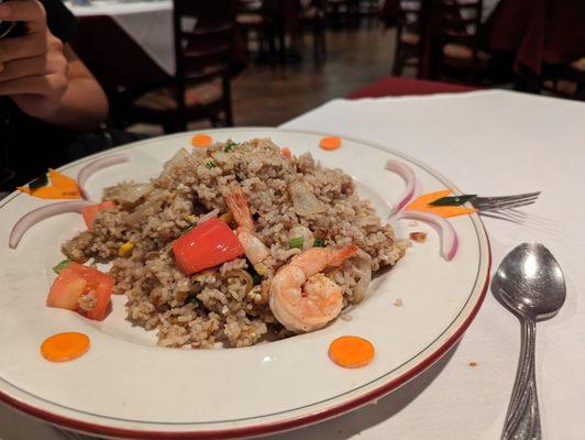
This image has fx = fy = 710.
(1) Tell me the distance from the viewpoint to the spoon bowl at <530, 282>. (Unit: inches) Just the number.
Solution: 15.8
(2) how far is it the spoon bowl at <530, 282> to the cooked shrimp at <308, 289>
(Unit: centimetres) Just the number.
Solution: 13.0
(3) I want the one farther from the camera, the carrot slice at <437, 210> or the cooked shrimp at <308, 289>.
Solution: carrot slice
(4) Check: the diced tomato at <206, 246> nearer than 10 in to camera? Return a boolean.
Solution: False
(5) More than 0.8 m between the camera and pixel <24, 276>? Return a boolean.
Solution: False
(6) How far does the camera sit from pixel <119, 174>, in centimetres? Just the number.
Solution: 52.8
